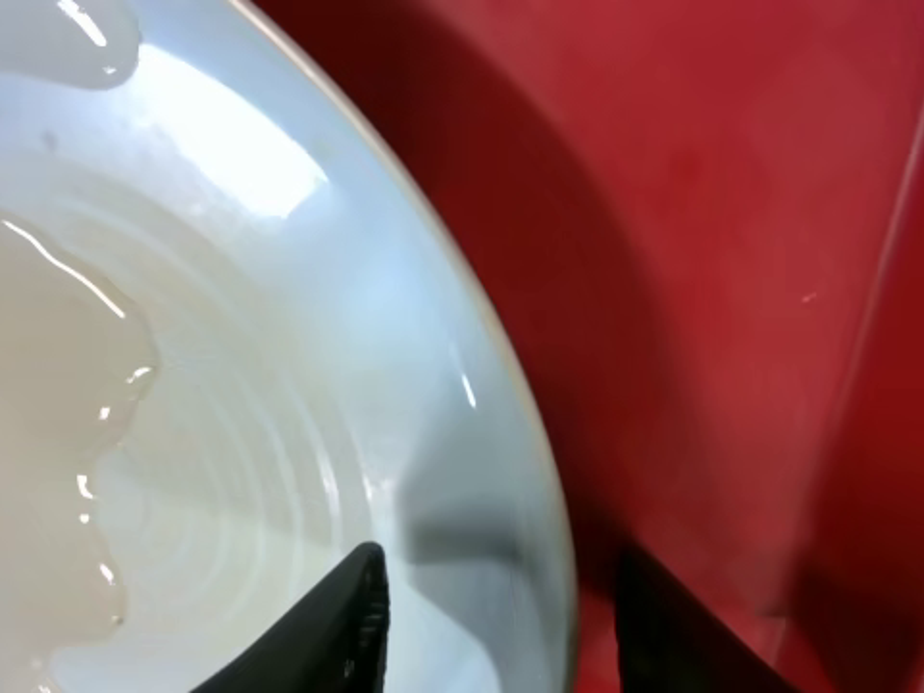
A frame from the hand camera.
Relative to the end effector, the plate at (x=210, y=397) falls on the left.
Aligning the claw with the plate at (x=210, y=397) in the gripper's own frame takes 4.7 cm to the left and 2.1 cm up.
